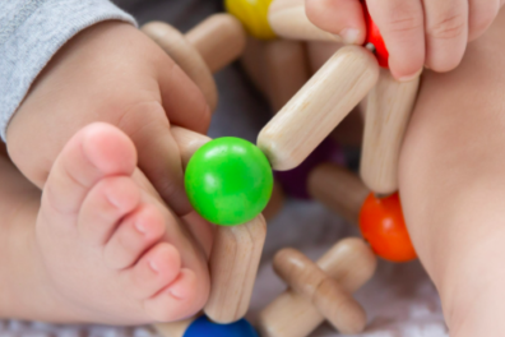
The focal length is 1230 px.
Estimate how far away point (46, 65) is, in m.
0.312
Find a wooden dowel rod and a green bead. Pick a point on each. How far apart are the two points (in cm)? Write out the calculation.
Wooden dowel rod: pixel (318, 107), depth ≈ 29.7 cm
Green bead: pixel (228, 181), depth ≈ 28.0 cm
Gap across the image ≈ 2.8 cm
Depth gap = 29.7 - 28.0 = 1.7 cm
Straight-line distance = sqrt(gap across the image^2 + depth gap^2) = sqrt(2.8^2 + 1.7^2) = 3.3 cm
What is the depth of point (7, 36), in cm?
31.6
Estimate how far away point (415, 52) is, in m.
0.302
